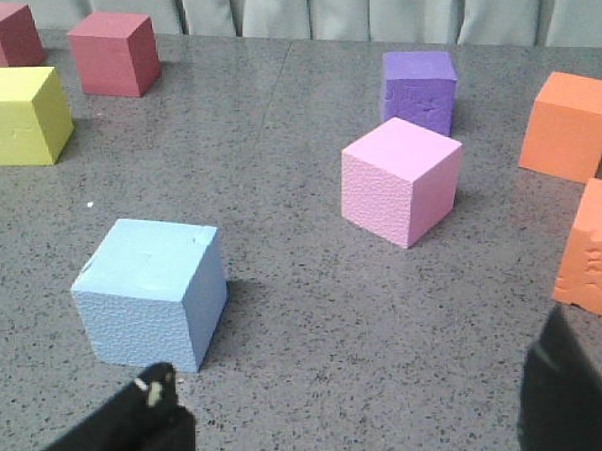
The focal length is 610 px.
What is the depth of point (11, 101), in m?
0.473
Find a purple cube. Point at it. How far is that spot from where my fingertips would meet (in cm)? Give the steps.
Where the fingertips would meet: at (355, 402), depth ≈ 11.7 cm
Purple cube: at (419, 79), depth ≈ 51.0 cm
Ahead = object depth − fingertip depth = 51.0 − 11.7 = 39.3 cm
Right of the fingertips ≈ 6.4 cm
Down from the fingertips ≈ -16.2 cm
Distance = √(ahead² + right² + down²) = √(39.3² + 6.4² + (-16.2)²) = 43.0 cm
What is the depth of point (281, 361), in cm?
35.5
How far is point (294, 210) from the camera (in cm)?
46.6
